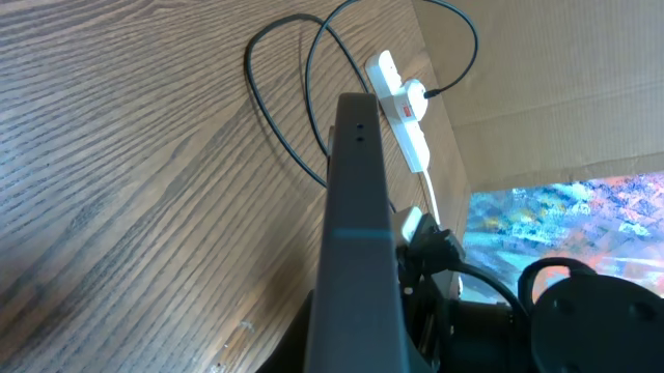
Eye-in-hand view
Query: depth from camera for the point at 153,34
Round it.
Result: It's 9 in away.
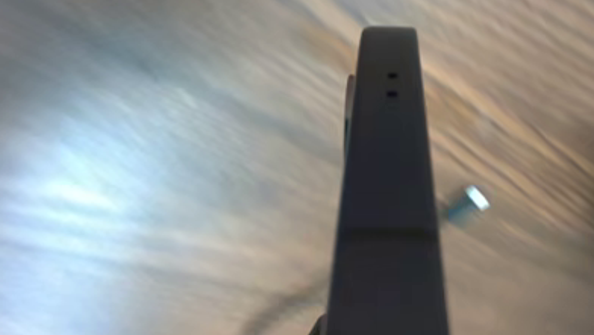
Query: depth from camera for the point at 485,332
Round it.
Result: It's 16 in away.
